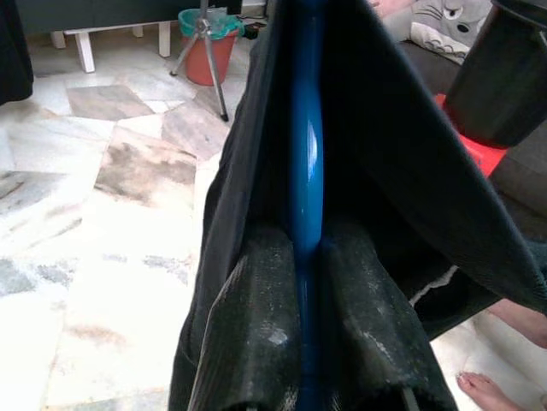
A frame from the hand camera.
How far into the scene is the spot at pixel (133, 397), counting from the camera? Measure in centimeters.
71.1 cm
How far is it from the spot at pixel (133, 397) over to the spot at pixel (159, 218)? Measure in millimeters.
469 mm
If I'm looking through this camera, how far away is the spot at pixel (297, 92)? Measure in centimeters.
9.3 cm
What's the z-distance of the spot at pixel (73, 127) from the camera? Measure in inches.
45.7 in
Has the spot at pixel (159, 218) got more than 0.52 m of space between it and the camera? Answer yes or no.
yes
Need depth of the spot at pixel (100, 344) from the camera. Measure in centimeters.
76.0 cm
